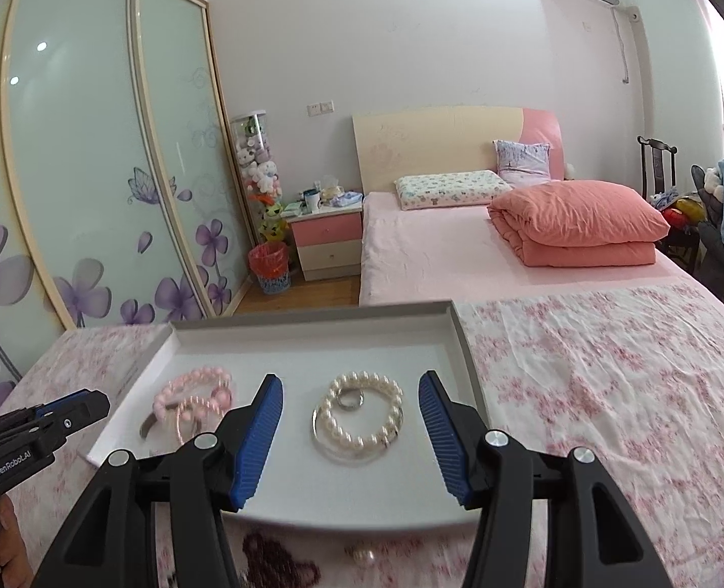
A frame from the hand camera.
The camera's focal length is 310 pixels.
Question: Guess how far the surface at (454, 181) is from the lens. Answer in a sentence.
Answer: From where the picture was taken, the surface at (454, 181) is about 170.8 centimetres away.

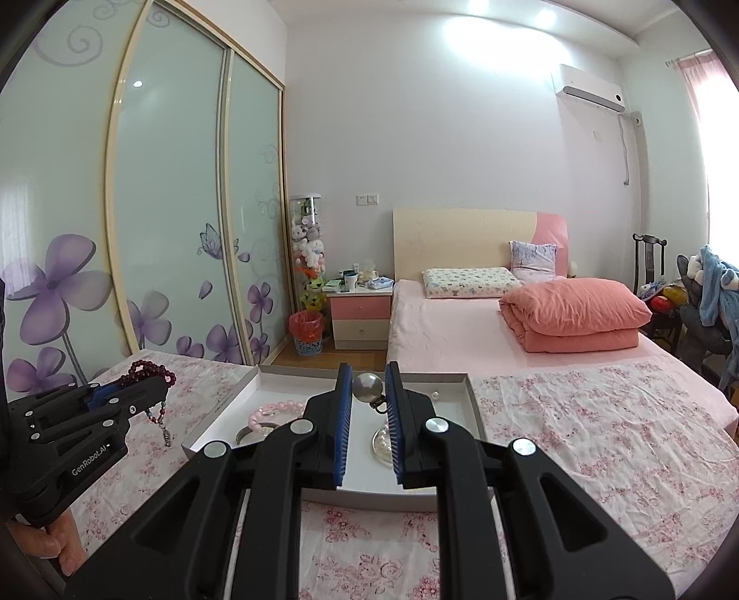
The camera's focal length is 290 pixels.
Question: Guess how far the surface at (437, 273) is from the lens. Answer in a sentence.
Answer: From where the picture was taken, the surface at (437, 273) is about 199.2 centimetres away.

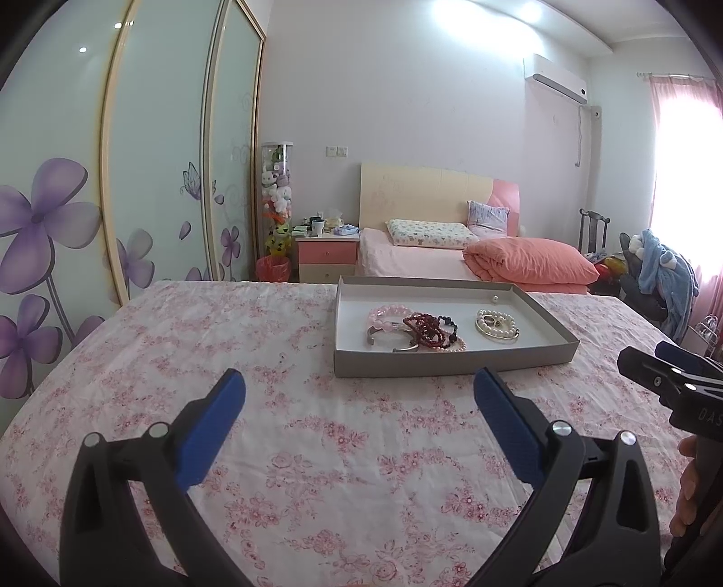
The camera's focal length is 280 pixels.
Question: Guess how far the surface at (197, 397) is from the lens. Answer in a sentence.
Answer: From where the picture was taken, the surface at (197, 397) is about 23.1 centimetres away.

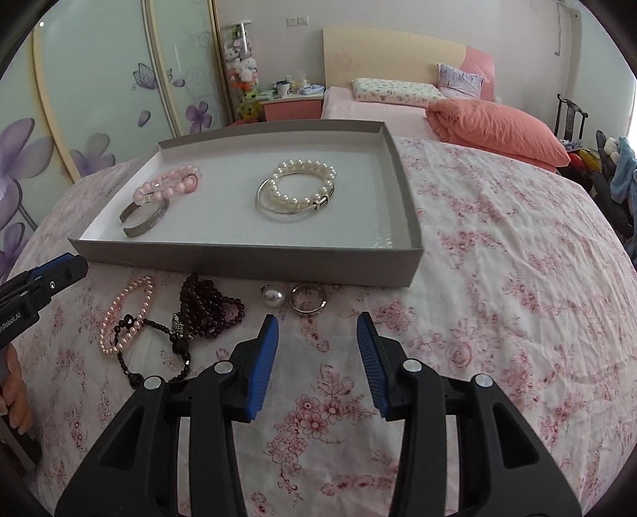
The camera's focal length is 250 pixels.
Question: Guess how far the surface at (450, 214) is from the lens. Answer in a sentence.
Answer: From where the picture was taken, the surface at (450, 214) is about 19.1 centimetres away.

